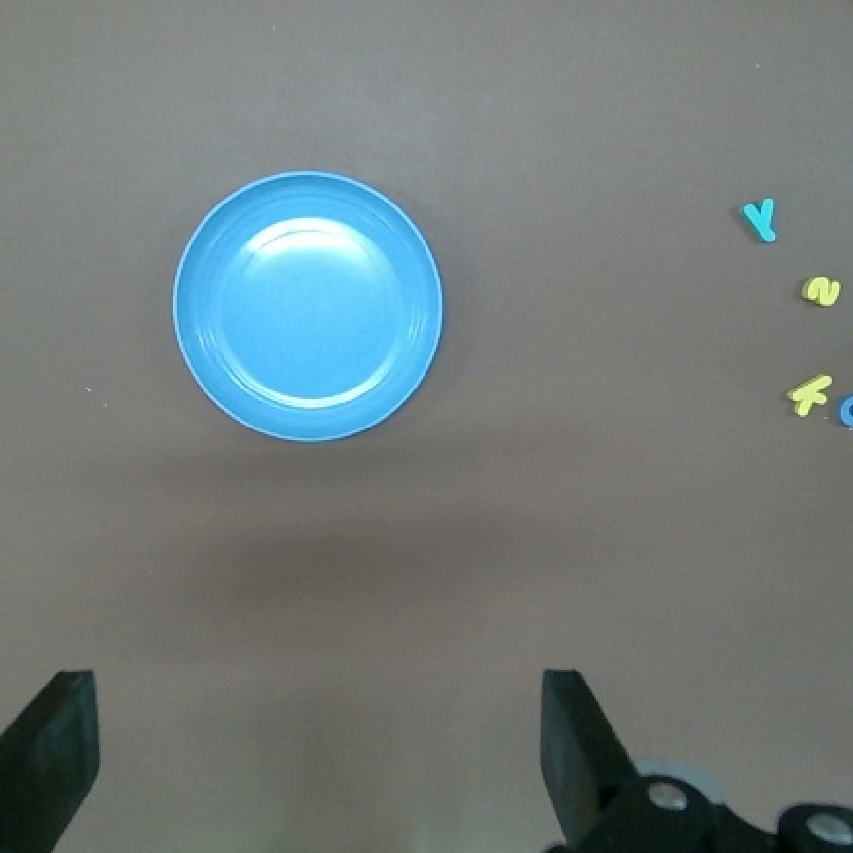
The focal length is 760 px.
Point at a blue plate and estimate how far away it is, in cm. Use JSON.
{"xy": [306, 287], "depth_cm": 56.9}
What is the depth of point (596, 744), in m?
0.119
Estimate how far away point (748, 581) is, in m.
0.625
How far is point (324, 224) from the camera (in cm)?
56.1
